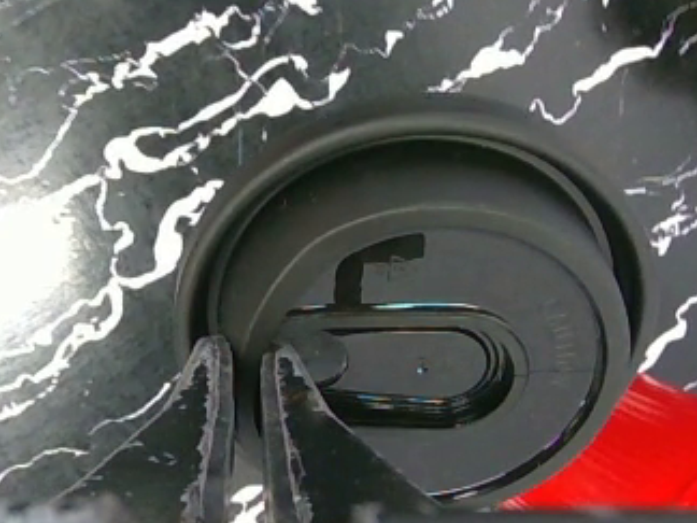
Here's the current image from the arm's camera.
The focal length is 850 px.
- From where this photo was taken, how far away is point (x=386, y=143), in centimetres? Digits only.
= 13.7
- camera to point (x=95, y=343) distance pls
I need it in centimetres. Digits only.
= 38.6
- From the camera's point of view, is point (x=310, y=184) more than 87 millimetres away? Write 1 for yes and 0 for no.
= 1
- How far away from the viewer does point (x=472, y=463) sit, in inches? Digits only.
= 6.4
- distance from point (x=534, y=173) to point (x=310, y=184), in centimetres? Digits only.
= 3.7
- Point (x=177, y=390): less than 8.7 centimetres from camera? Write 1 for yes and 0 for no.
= 0
